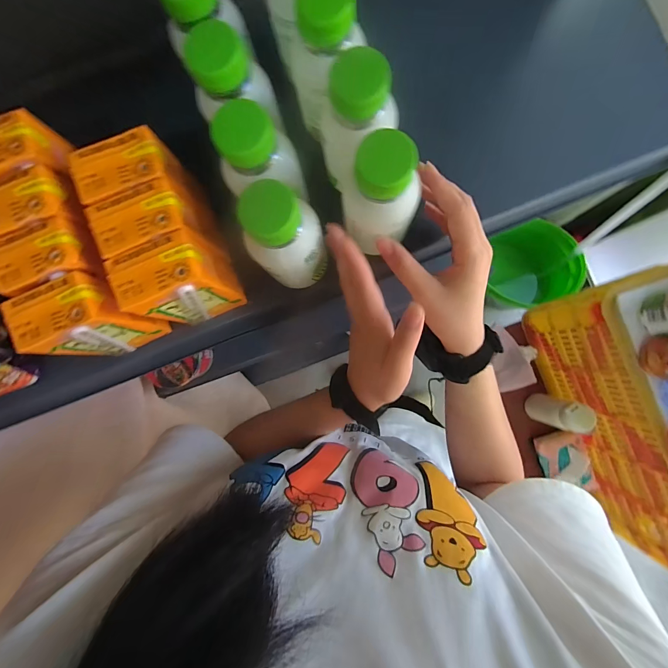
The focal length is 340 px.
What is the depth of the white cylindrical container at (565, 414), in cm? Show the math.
Edge pixels: (524, 404), (596, 424)
Actual span ≈ 17.5 cm
Span in pixels = sqrt((596 - 524)^2 + (424 - 404)^2) = 75 px
Distance from the camera = focal length * actual span / span in pixels = 340 * 17.5 / 75 = 79.3 cm
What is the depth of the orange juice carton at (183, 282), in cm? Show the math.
Edge pixels: (118, 306), (229, 258)
Actual span ≈ 10.4 cm
Span in pixels = sqrt((229 - 118)^2 + (306 - 258)^2) = 121 px
Distance from the camera = focal length * actual span / span in pixels = 340 * 10.4 / 121 = 29.2 cm
